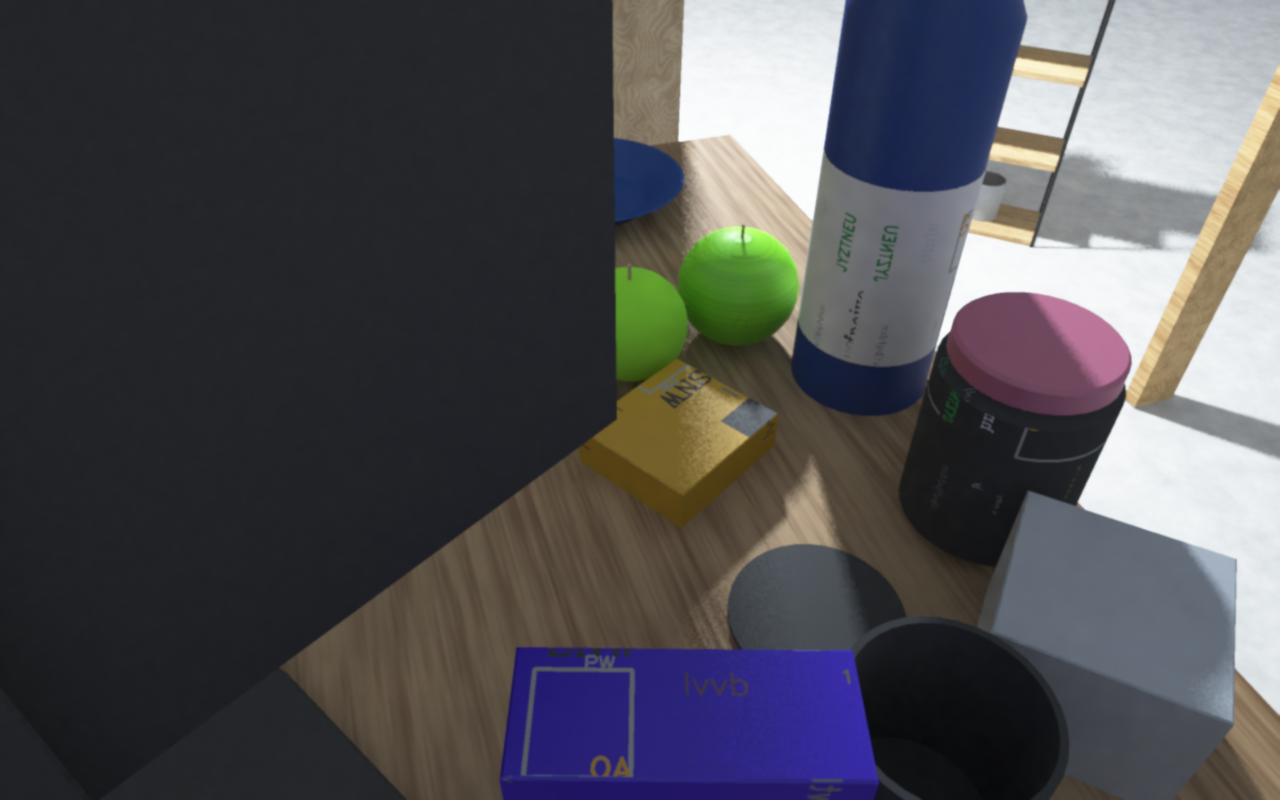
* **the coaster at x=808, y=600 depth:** 18.1 inches
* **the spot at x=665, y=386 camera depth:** 21.6 inches
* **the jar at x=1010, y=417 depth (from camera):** 16.4 inches
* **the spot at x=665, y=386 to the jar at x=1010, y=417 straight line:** 8.0 inches
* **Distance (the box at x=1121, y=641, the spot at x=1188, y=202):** 105.6 inches
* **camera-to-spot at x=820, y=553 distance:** 19.0 inches
